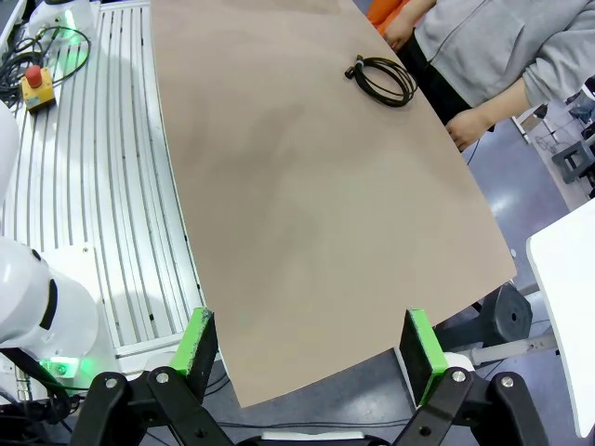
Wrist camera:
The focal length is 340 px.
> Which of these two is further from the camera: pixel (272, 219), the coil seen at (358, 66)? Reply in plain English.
Of pixel (272, 219) and the coil seen at (358, 66), the one with the larger depth is the coil seen at (358, 66).
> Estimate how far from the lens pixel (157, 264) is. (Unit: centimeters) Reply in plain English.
From where the picture was taken, pixel (157, 264) is about 53.7 centimeters away.
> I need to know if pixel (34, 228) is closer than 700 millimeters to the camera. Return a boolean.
true
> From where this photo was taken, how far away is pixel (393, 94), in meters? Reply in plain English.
Seen from the camera, pixel (393, 94) lies at a depth of 0.690 meters.
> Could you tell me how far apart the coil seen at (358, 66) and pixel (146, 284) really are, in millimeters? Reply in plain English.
distance from the coil seen at (358, 66) to pixel (146, 284) is roughly 608 millimeters
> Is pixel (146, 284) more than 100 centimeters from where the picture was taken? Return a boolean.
false
